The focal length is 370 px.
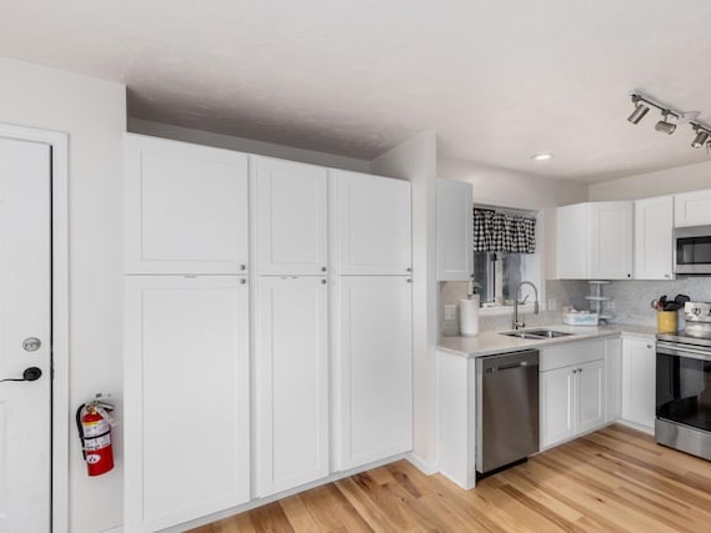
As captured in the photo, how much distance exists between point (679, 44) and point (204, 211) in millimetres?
2360

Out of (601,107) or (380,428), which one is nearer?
(601,107)

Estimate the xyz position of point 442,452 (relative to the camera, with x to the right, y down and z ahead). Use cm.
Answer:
(62, 131, 258)

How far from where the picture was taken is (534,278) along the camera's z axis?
12.5 ft

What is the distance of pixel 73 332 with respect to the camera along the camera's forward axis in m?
1.85

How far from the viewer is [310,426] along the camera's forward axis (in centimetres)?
234

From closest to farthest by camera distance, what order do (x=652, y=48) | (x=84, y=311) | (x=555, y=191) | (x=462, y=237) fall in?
(x=652, y=48)
(x=84, y=311)
(x=462, y=237)
(x=555, y=191)

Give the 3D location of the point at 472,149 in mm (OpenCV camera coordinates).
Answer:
(958, -956, 2978)

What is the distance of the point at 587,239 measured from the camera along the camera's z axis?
3635 mm

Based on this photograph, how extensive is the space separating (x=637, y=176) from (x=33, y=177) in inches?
193

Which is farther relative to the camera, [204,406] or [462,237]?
[462,237]

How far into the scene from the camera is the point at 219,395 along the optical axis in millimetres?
2075

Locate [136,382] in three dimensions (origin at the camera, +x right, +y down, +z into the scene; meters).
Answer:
(-1.10, 0.58, 1.88)

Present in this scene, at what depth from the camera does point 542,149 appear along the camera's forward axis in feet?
9.67

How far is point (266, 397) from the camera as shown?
86.9 inches

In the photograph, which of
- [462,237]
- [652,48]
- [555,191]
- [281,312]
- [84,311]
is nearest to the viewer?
[652,48]

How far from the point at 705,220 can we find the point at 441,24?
9.92 feet

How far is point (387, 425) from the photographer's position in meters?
2.62

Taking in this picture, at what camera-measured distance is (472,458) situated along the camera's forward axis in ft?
7.90

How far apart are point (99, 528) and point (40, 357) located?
911 millimetres

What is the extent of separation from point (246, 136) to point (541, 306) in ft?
10.5

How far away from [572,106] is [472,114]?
579 mm

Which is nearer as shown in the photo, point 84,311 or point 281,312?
point 84,311
